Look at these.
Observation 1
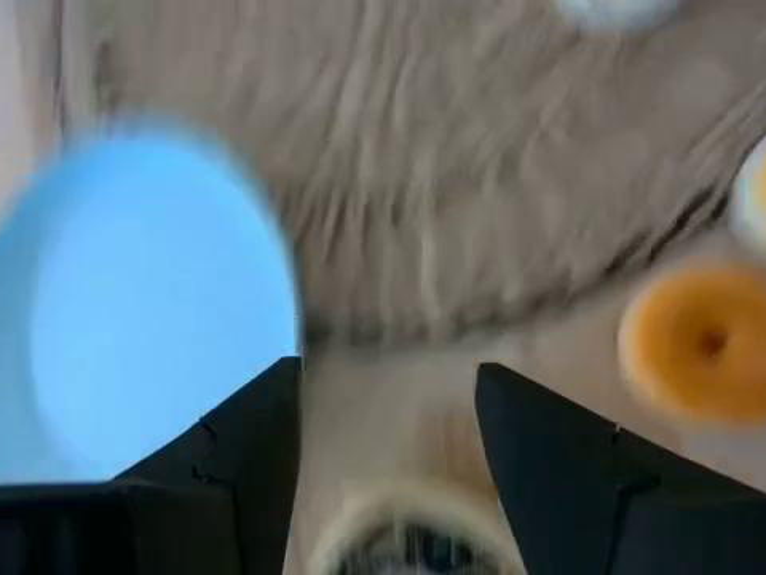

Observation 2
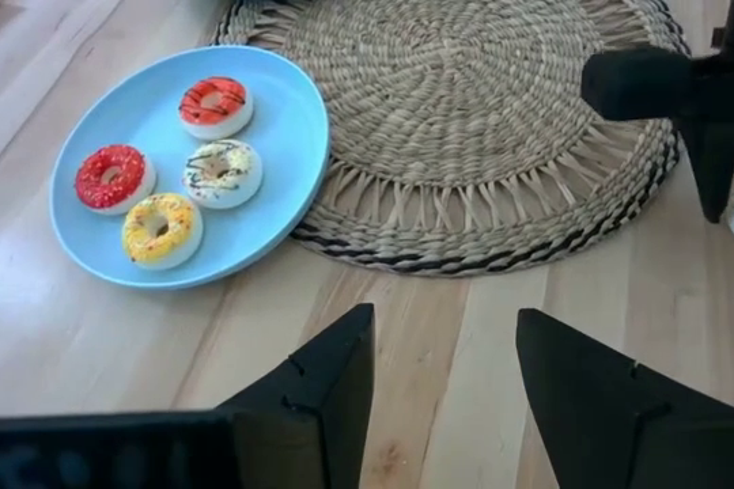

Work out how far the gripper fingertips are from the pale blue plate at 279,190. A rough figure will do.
206 millimetres

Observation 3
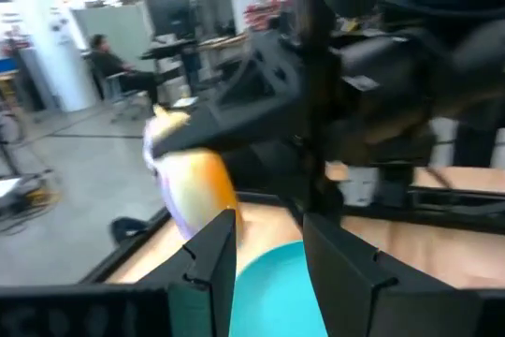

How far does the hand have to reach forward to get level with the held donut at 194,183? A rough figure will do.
30 millimetres

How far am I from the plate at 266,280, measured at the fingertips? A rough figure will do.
295 millimetres

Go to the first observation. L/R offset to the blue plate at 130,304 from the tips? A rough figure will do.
left by 113 millimetres

